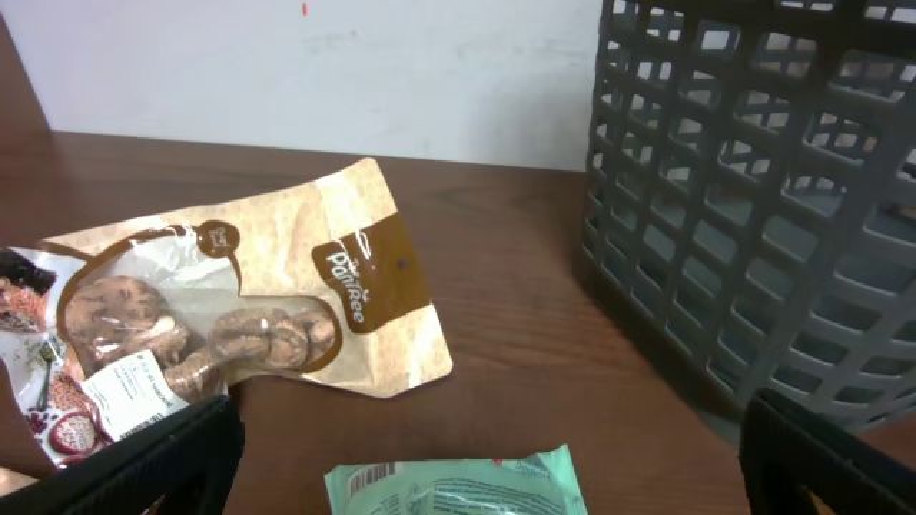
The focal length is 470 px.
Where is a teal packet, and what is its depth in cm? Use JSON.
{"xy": [463, 487], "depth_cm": 19.3}
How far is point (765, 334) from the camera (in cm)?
24.0
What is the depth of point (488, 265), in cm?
41.2
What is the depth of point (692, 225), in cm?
26.7
